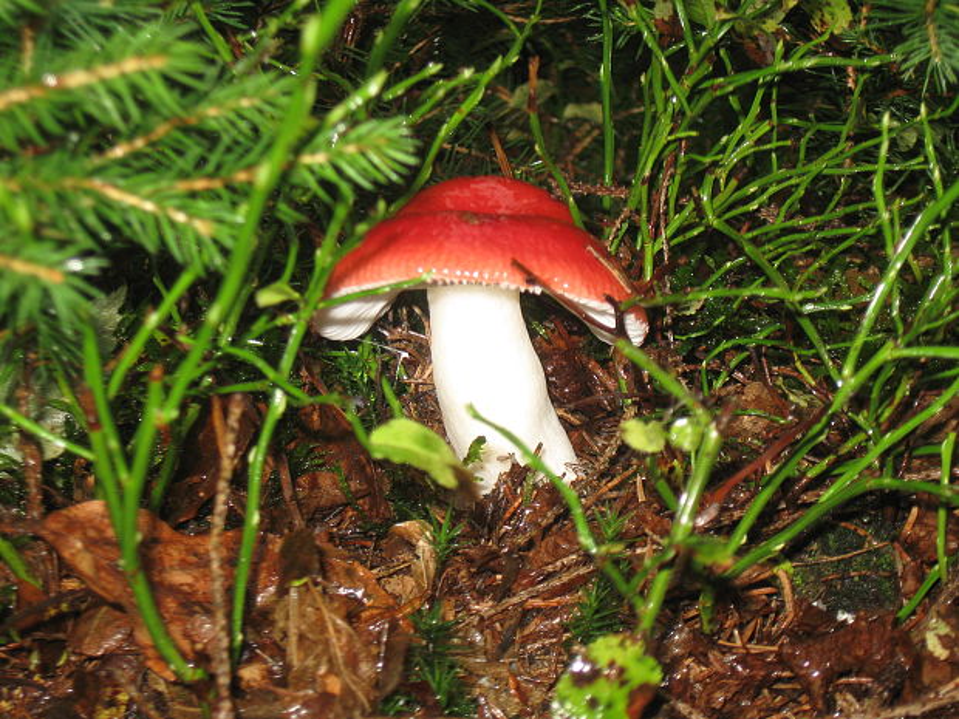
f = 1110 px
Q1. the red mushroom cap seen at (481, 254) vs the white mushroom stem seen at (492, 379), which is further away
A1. The white mushroom stem.

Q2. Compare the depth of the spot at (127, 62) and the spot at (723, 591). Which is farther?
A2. The spot at (723, 591).

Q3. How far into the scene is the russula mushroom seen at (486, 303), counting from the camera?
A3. 10.3 inches.

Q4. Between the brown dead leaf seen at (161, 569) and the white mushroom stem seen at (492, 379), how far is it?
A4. 3.4 inches.

